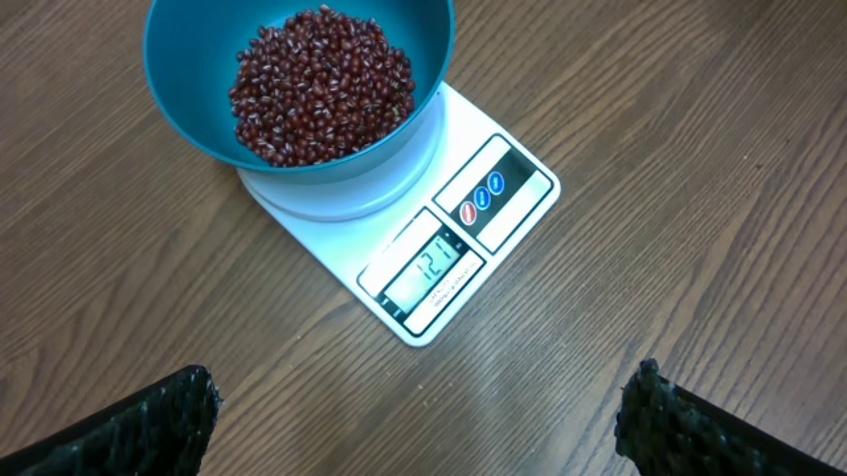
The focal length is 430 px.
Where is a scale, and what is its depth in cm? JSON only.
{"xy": [413, 229], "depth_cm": 28.2}
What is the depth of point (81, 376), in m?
0.285
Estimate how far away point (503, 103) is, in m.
0.326
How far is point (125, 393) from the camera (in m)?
0.281
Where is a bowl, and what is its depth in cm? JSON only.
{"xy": [199, 31], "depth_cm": 25.9}
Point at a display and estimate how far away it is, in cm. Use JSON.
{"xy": [437, 258], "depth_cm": 28.0}
